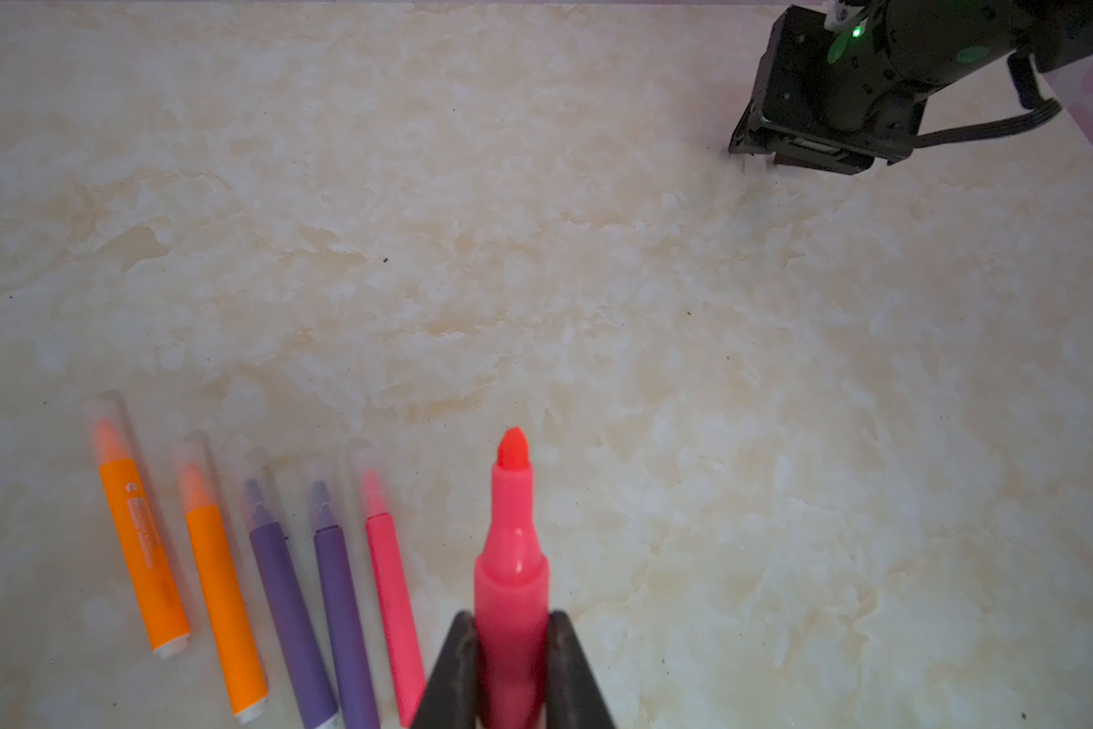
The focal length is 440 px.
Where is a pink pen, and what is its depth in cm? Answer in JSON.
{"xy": [382, 537], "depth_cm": 23.5}
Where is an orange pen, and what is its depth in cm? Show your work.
Position in the image: (163, 614)
Edges: (94, 400), (175, 653)
Size in pixels = √((175 − 94)² + (653 − 400)²) = 266 px
True size ≈ 14.0 cm
Depth = focal length × true size ÷ size in pixels = 440 × 14.0 ÷ 266 = 23.2 cm
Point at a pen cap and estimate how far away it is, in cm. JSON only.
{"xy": [110, 441], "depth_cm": 23.8}
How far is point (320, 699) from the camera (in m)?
0.21
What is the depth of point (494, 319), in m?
0.30
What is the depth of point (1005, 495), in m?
0.30
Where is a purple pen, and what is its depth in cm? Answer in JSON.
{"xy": [312, 688], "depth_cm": 20.9}
